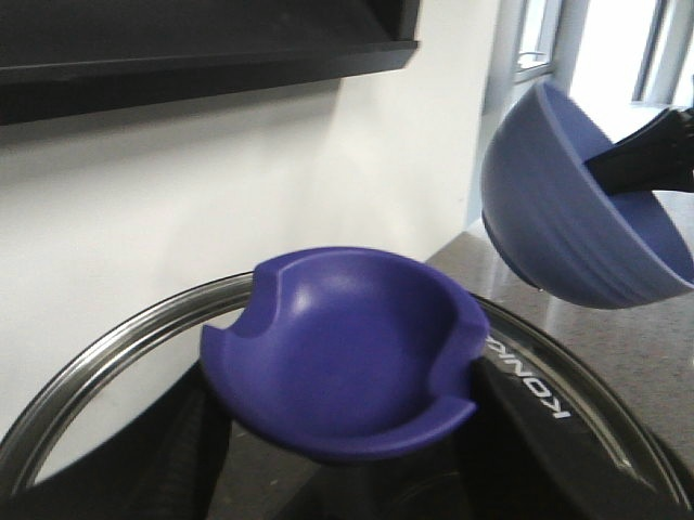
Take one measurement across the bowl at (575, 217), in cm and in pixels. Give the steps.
True size ≈ 12.4 cm
Opposite edges: (499, 128), (642, 305)
Size in the image = sqrt((642 - 499)^2 + (305 - 128)^2) = 228 px
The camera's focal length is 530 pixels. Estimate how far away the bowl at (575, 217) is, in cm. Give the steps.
Depth = focal length * true size / size in the image = 530 * 12.4 / 228 = 28.8 cm
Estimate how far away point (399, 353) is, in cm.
12.1
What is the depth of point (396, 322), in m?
0.128
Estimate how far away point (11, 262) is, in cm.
29.0
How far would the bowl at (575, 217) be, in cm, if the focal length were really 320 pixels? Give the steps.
Depth = focal length * true size / size in the image = 320 * 12.4 / 228 = 17.4 cm
